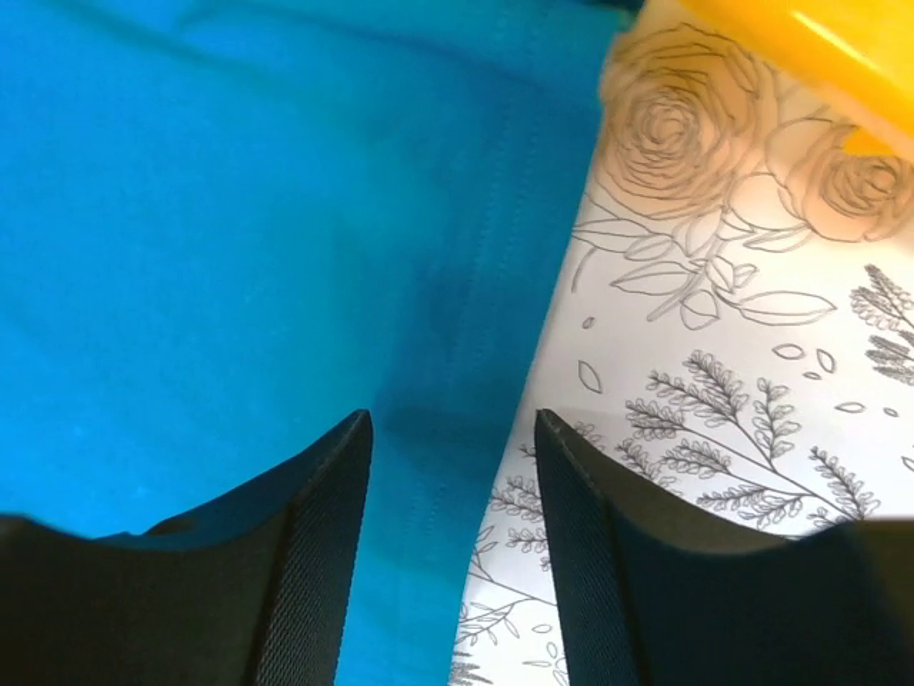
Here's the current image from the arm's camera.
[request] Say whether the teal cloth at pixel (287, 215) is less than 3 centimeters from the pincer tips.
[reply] No.
